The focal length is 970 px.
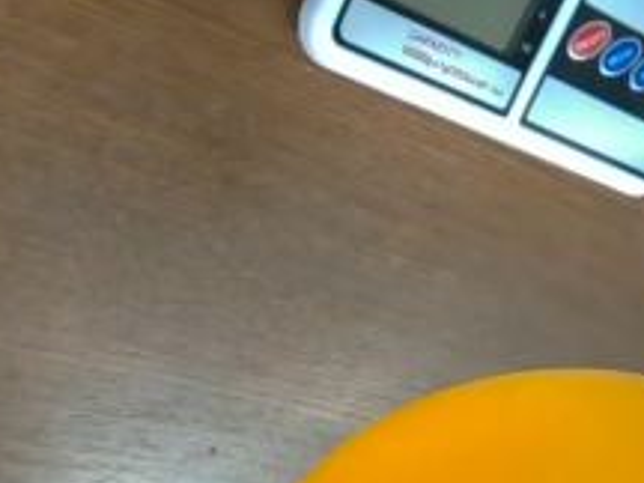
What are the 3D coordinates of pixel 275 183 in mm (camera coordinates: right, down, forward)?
(-14, -17, 291)

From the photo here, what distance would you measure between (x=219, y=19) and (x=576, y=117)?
122 mm

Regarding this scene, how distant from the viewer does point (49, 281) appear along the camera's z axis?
0.265 meters

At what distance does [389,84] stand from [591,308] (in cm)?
13.7

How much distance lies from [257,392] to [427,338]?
0.064 m

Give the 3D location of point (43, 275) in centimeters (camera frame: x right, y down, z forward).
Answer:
(-7.7, 1.0, 26.4)

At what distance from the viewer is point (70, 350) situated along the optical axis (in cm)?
27.4

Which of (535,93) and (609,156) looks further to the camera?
(609,156)

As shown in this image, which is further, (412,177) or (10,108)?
(412,177)

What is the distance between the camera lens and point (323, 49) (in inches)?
10.62

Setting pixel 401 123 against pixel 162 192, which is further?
pixel 401 123

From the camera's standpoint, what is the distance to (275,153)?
0.288 metres

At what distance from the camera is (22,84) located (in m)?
0.247

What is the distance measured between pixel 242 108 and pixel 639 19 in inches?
5.12

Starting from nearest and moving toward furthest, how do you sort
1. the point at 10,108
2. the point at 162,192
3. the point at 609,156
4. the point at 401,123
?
the point at 10,108
the point at 162,192
the point at 401,123
the point at 609,156

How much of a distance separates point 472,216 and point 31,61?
0.506 ft

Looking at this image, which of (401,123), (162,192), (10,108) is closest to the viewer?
(10,108)

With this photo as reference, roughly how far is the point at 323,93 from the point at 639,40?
0.105m

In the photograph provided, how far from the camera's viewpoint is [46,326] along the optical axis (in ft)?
0.880

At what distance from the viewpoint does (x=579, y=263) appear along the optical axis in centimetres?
35.9

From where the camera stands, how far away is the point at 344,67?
0.901 ft

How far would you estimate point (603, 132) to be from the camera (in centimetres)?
32.4

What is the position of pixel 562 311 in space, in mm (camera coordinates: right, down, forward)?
(87, 26, 361)
